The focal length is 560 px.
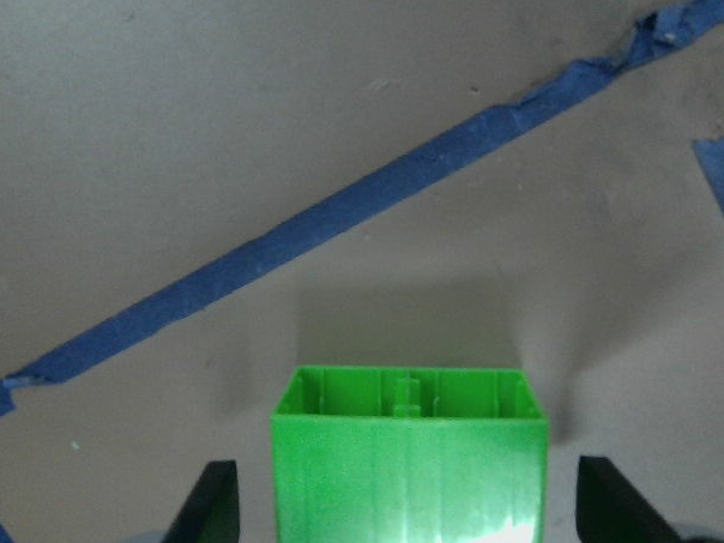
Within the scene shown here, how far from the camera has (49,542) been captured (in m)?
0.176

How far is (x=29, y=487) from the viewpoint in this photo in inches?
6.81

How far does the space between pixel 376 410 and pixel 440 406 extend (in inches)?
0.67

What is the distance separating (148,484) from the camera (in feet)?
0.555

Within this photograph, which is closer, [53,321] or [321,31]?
[321,31]

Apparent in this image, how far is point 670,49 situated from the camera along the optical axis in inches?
5.27

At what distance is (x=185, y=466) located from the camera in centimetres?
16.7

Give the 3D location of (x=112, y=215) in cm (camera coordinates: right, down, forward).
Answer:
(-6.9, -1.6, 15.4)

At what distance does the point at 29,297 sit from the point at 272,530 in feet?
0.325

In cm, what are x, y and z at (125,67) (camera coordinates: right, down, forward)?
(-6.2, -5.3, 14.6)

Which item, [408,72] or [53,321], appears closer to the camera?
[408,72]

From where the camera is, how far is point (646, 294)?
0.146 meters

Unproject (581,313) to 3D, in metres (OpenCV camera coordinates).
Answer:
(0.058, 0.011, 0.148)

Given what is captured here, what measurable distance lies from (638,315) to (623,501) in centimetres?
4.9

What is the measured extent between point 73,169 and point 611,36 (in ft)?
0.470

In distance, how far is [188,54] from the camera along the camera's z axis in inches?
5.67

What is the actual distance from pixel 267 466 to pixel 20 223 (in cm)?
9.9

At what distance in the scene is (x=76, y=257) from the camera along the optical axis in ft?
0.516

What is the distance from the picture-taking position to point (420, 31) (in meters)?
0.138

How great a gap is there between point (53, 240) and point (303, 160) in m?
0.075
